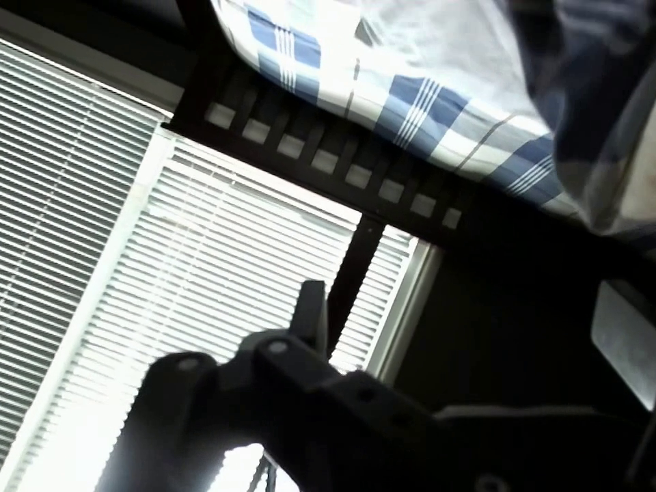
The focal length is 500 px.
What depth would a depth sensor at the camera report for the spot at (376, 214)?
Answer: 1.47 m
So which is further, the spot at (386, 300) or the spot at (388, 429)?
Answer: the spot at (386, 300)
Answer this for the image: the spot at (17, 298) closer to the camera than the spot at (343, 412)? Return a boolean.
Answer: false
